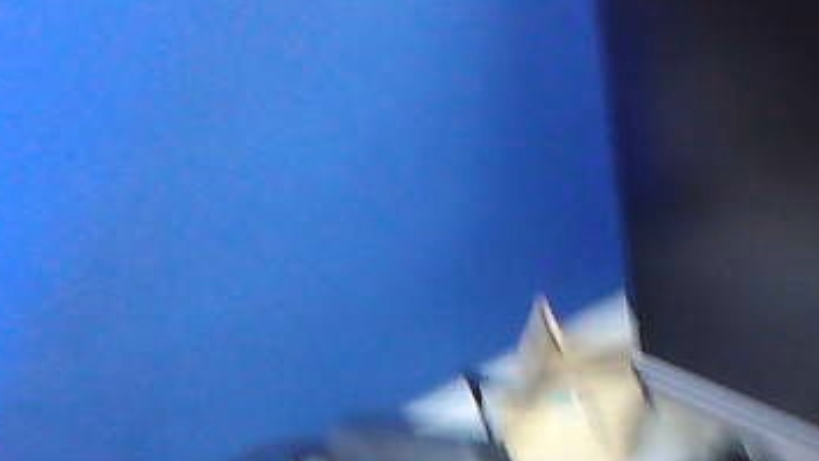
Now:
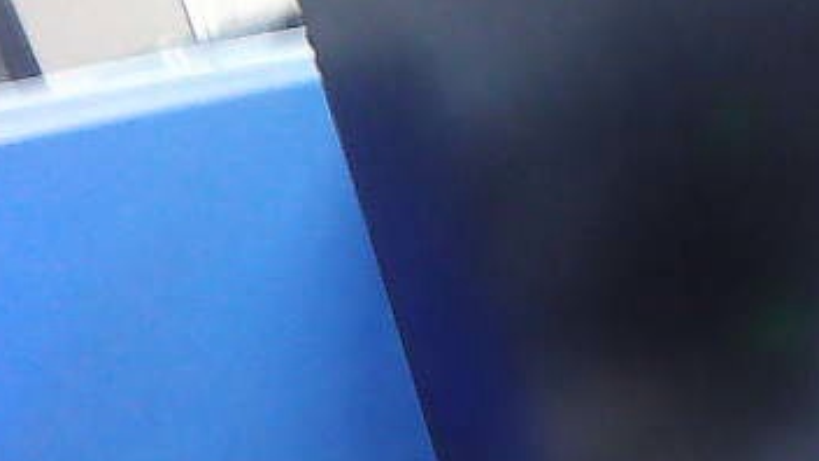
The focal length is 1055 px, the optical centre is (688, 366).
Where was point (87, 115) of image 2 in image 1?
out of view
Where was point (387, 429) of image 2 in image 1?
[519, 112]
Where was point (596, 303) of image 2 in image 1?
out of view
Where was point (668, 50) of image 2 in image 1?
out of view
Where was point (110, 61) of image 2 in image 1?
out of view
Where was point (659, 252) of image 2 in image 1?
out of view
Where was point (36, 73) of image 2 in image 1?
out of view
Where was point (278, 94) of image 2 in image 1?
out of view
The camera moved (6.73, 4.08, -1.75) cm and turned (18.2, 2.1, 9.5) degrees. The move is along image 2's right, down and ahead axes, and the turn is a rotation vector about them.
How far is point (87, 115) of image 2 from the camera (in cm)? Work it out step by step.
In image 1: out of view, so can't triangulate
Estimated depth ≈ 63.8 cm
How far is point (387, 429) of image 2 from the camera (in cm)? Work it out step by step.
In image 1: (519, 112)
Lens distortion: small
Corrected for the turn = (519, 112) rotated by (-18.2, -2.1, -9.5) degrees = (471, 484)
Parallax in x = 471 − 387 = 84 px
Pixels from centre = 471 − 688 = -217 px
Depth = (focal length × move right − pixels from centre × move ahead) / parallax = (1055 × 6.73 − (-217) × (-1.75)) / 84 = (7100.15 − 379.75) / 84 = 6720.4 / 84 = 80.0 cm
